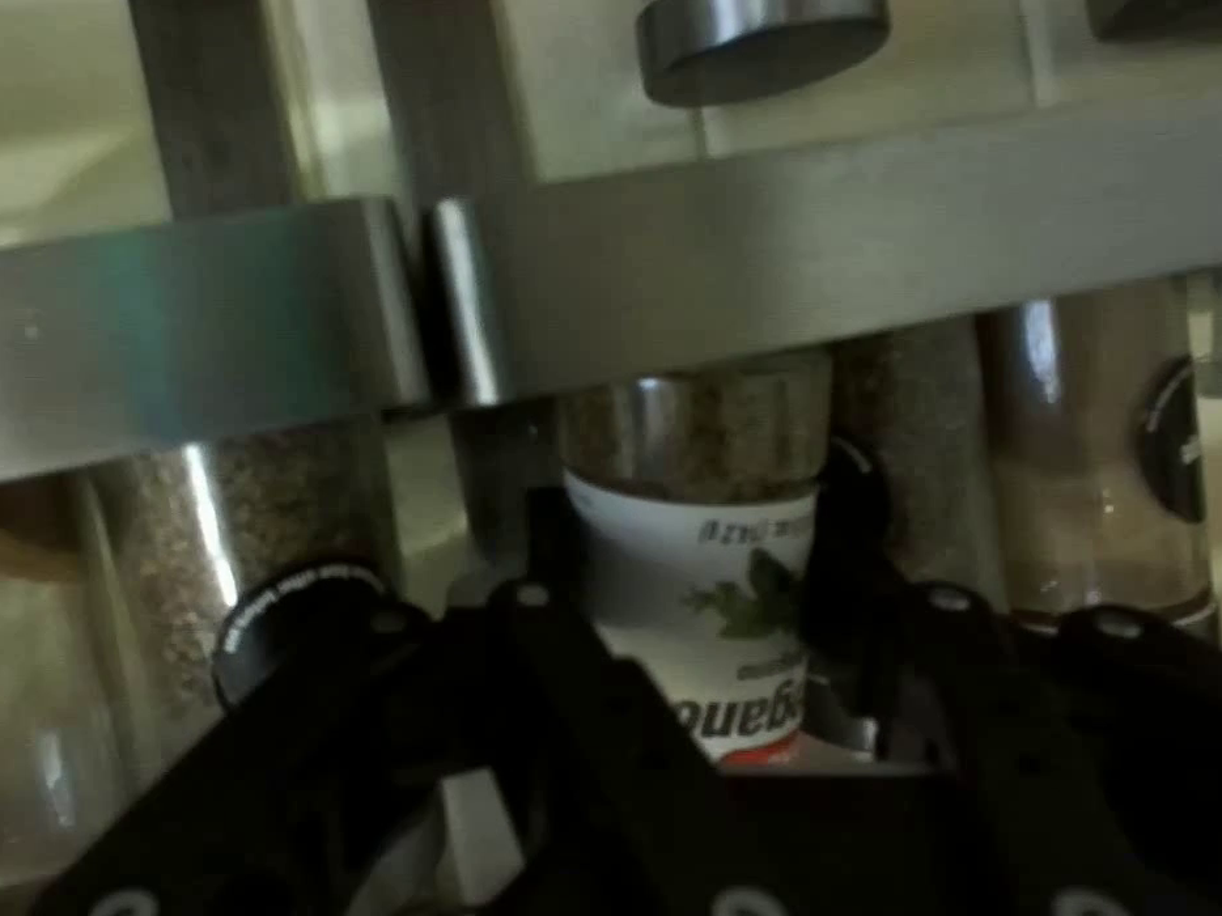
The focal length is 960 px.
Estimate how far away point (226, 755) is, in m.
0.09
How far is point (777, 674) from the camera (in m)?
0.14
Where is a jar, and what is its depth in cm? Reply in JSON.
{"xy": [690, 446], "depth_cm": 13.5}
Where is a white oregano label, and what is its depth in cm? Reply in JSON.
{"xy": [696, 567], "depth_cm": 13.8}
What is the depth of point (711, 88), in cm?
18.6
